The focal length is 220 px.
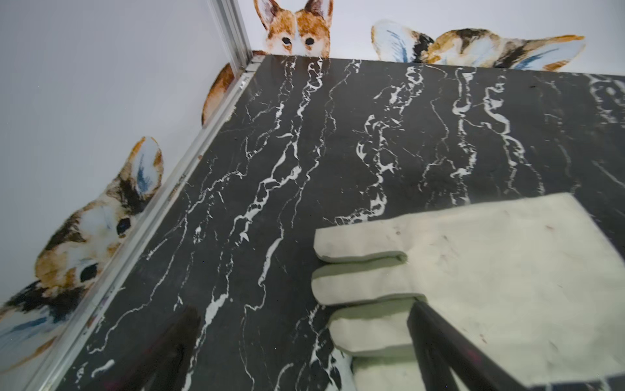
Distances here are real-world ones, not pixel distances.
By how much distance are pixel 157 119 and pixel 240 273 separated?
24.9 cm

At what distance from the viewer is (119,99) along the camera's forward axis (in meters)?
0.266

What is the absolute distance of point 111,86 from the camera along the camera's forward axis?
25.6 centimetres

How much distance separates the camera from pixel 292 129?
1.031ft

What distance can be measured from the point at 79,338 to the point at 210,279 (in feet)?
0.424

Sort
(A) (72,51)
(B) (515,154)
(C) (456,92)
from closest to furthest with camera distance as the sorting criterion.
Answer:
(A) (72,51) < (B) (515,154) < (C) (456,92)

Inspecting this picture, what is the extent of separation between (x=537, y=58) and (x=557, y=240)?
30.3 cm

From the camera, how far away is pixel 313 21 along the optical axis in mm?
384

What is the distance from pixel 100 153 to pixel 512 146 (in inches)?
19.31

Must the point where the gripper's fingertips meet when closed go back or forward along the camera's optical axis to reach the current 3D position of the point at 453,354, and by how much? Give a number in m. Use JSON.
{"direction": "back", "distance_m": 0.024}

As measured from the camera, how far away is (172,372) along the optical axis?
7.4cm

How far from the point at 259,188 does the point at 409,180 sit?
7.00 inches

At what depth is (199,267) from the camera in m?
0.228

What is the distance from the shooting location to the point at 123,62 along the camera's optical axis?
26.2 cm

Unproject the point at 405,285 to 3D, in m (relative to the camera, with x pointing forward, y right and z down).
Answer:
(0.189, 0.086, 0.077)

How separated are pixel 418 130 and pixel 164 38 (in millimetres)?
366

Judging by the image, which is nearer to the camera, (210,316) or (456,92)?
(210,316)

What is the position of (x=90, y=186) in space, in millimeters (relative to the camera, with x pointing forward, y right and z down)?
(257, -253, -5)

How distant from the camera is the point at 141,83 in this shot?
28.6 cm

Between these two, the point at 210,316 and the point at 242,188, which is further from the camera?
the point at 242,188

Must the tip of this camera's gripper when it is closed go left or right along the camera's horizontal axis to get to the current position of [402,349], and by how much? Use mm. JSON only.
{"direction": "right", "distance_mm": 73}

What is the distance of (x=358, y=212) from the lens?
0.239 m

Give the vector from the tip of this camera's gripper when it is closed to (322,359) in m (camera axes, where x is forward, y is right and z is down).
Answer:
(0.082, 0.014, 0.078)

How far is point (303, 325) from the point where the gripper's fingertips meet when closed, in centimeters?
11.3

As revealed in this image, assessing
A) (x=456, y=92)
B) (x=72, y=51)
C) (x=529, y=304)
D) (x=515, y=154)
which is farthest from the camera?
(x=456, y=92)

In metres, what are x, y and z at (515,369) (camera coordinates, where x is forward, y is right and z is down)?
(0.157, 0.151, 0.120)

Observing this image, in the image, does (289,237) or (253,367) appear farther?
(289,237)
